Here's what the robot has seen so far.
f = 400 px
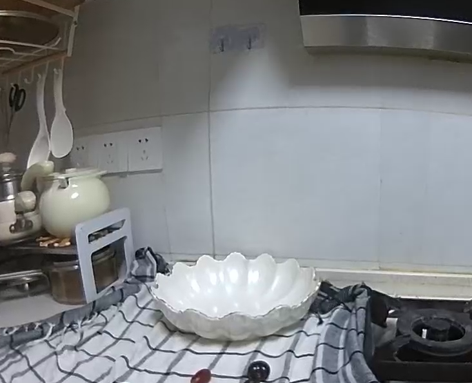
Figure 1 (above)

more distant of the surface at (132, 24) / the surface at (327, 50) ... the surface at (132, 24)
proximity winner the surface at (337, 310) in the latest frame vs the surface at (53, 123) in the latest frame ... the surface at (337, 310) in the latest frame
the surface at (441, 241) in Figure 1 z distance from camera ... 680 mm
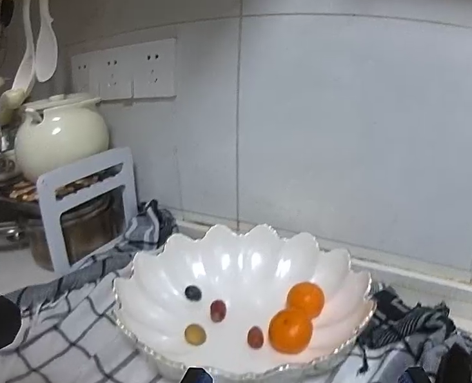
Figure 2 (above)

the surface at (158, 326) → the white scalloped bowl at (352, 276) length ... 230 mm
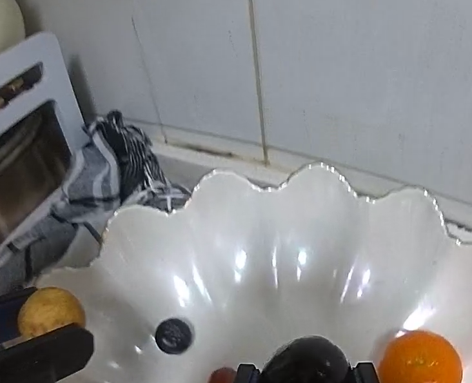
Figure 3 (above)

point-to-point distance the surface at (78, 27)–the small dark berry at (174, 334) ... 279 mm
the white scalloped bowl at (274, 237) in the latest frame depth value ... 240 mm
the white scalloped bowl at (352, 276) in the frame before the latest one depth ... 439 mm
